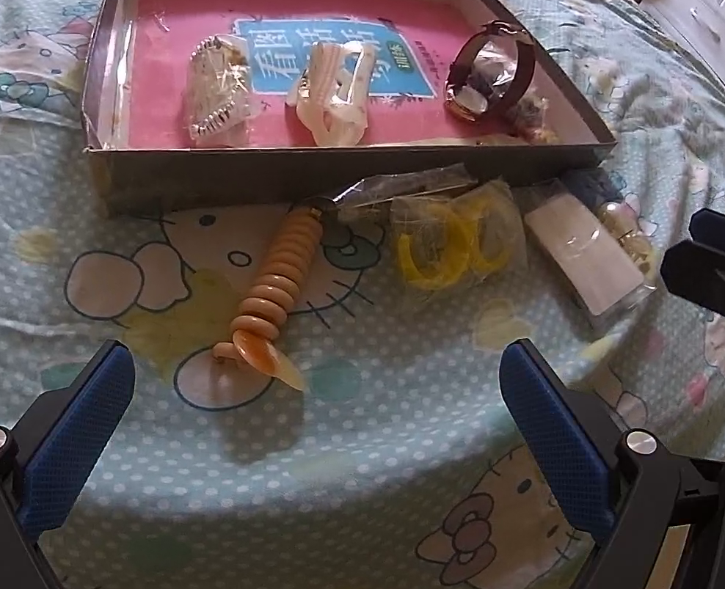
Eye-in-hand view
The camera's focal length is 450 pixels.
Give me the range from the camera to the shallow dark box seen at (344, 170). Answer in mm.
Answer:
The camera is 185 millimetres from the shallow dark box seen at (344, 170).
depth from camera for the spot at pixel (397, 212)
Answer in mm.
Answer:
It's roughly 180 millimetres from the lens.
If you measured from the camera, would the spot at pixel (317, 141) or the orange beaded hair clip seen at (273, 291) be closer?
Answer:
Pretty sure it's the orange beaded hair clip seen at (273, 291).
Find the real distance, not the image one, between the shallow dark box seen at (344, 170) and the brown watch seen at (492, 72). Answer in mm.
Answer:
Close to 158 millimetres.
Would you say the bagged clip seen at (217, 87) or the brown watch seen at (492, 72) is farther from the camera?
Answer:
Farther: the brown watch
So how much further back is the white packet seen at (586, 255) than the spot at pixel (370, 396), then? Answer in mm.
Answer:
51 millimetres more distance.
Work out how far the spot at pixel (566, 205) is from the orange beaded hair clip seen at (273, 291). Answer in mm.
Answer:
approx 176 millimetres
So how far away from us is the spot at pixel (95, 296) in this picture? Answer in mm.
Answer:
I'd say 151 millimetres.
